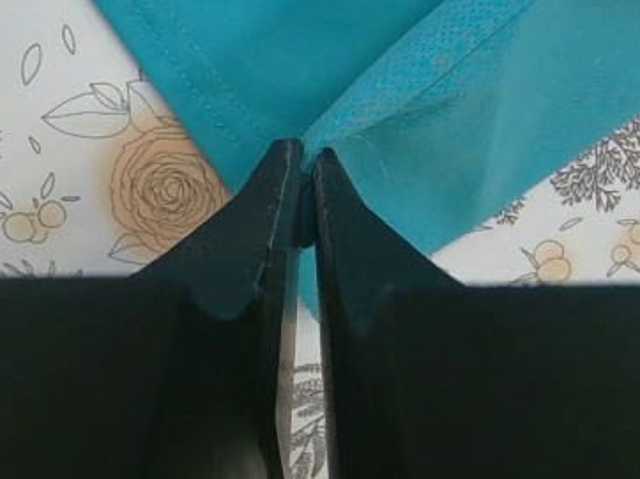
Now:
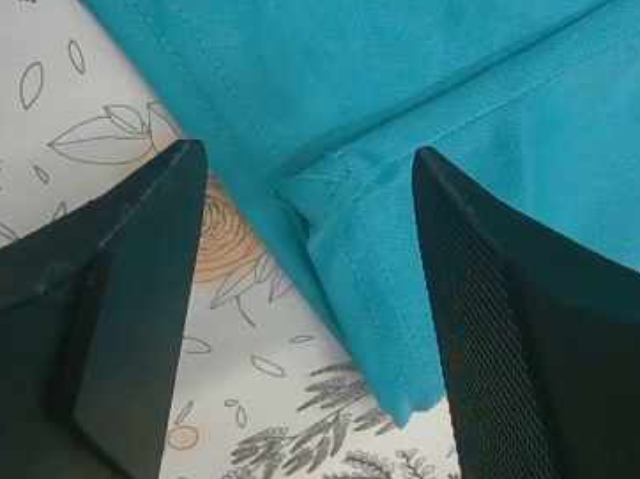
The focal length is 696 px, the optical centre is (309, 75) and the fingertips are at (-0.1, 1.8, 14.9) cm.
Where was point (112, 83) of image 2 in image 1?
[97, 63]
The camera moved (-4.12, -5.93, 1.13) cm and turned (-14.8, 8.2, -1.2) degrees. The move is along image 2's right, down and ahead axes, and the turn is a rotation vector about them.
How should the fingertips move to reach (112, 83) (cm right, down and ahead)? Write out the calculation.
Same point in image 1: (97, 63)
Lens distortion: small
Corrected for the turn = (97, 63) rotated by (14.8, -8.2, 1.2) degrees = (-27, -134)
Parallax in y = -134 - 83 = -217 px
Pixels from centre = -134 - 75 = -209 px
Depth = (focal length * move down - pixels from centre * move ahead) / parallax = (696 * (-5.93) - (-209) * 1.13) / (-217) = (-4127.28 - (-236.17)) / (-217) = -3891.11 / (-217) = 17.9 cm
Right of the camera = (x - centre x) * depth / focal length = (112 - 309) * 17.9 / 696 = -5.1 cm
Down from the camera = (y - centre y) * depth / focal length = (83 - 75) * 17.9 / 696 = 0.2 cm
From the fingertips = (right, down, depth) - fingertips = (-5.1, 0.2, 17.9) - (-0.1, 1.8, 14.9) = (-5.0, -1.6, 3.0) cm
Between the fingers? no
